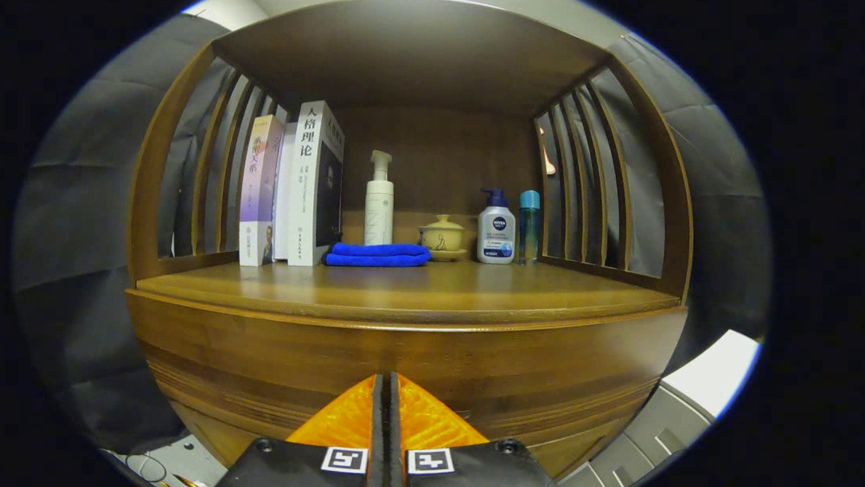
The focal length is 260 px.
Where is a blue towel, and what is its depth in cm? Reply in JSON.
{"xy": [343, 249], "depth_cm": 33.1}
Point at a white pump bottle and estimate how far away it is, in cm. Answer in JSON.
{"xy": [378, 186], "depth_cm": 37.3}
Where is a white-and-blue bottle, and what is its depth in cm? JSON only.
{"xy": [496, 221], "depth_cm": 38.5}
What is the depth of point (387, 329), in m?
0.140
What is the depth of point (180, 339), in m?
0.149
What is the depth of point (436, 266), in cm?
35.0
